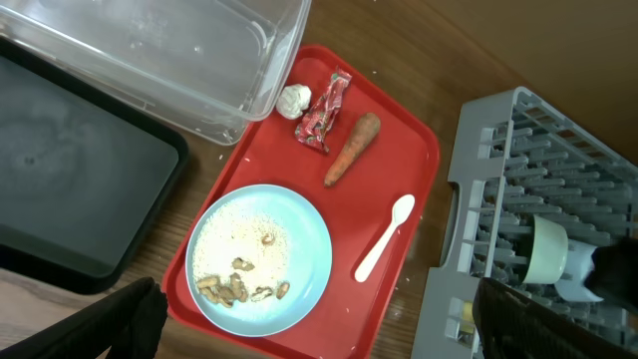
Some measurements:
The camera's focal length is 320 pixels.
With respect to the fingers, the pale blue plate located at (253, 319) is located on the left.
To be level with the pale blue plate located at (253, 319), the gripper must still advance 0.210 m.
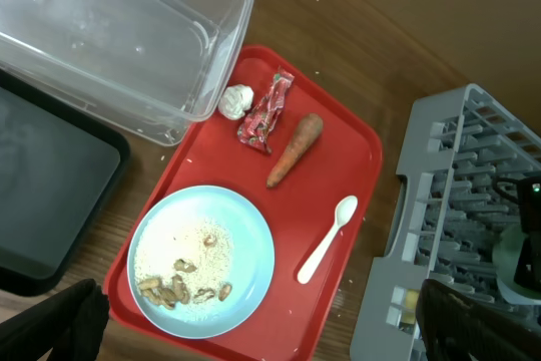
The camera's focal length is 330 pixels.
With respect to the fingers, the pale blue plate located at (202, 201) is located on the left.
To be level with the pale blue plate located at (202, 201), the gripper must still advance 0.290 m.
